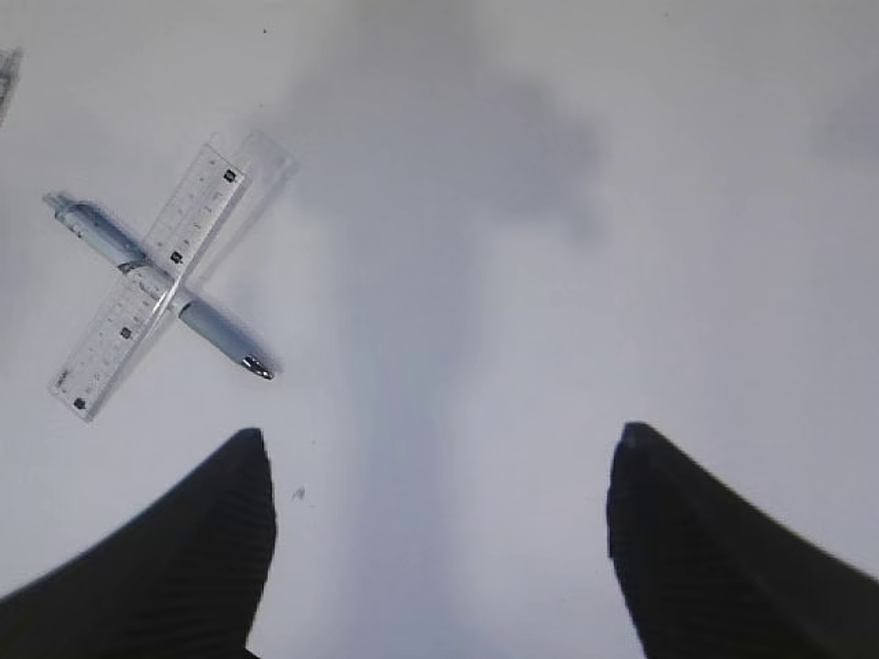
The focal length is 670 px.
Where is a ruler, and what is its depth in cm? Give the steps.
Pixel: (212, 186)
Edge pixels: (127, 270), (170, 298)
Size in pixels = √((170 − 127)² + (298 − 270)²) = 51 px
Real size ≈ 2.7 cm
Depth = focal length × real size / size in pixels = 670 × 2.7 / 51 = 35.5 cm
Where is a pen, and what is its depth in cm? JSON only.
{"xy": [84, 218], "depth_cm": 34.4}
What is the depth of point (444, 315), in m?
0.330
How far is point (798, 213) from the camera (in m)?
0.307
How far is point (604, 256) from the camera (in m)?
0.318
